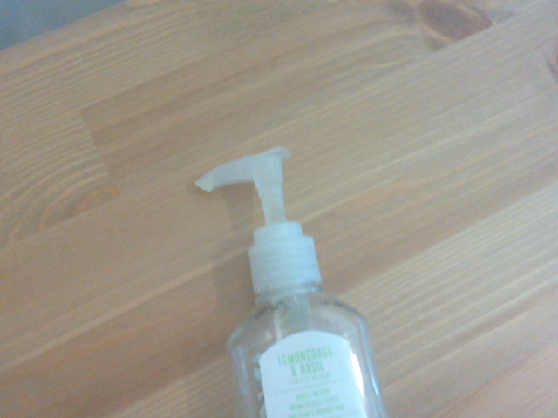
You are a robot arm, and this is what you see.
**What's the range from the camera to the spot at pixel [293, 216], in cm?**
Approximately 23.8 cm.

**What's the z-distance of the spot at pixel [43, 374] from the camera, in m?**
Approximately 0.216 m.

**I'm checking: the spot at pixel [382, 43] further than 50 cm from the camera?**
No.

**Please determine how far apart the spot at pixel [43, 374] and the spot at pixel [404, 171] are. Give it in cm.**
Approximately 17.9 cm.

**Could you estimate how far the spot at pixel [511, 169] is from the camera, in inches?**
Approximately 9.9 in.

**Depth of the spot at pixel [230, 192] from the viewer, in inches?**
Approximately 9.4 in.

